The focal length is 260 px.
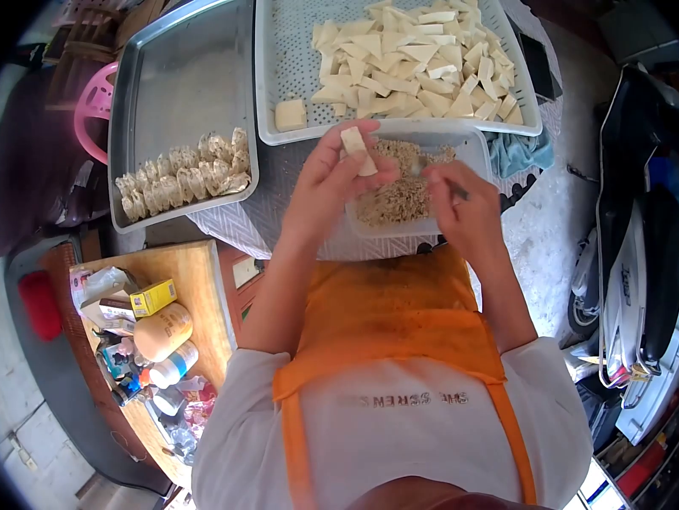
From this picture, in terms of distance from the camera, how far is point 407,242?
40.7 centimetres

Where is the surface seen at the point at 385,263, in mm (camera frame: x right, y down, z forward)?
(78, 14, 436)

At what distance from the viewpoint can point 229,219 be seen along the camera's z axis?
1.325 ft

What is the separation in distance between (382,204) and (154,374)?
24.40 inches

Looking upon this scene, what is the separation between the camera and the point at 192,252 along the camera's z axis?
22.12 inches

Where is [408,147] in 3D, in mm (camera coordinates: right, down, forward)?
(103, -163, 362)

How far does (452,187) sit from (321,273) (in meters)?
0.267

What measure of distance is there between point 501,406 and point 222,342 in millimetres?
631

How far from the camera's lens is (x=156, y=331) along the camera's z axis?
459 mm

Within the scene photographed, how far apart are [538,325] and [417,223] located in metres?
1.441

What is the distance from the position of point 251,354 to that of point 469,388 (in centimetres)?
25.6

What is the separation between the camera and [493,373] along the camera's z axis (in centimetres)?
19.9

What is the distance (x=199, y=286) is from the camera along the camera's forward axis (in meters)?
0.580

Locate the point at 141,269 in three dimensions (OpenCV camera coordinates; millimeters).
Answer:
(-540, 30, 558)

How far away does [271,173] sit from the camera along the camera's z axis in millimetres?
388

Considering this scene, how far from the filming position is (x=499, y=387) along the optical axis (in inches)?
7.33

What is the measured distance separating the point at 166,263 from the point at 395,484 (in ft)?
2.209

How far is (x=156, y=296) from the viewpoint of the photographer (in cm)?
49.1
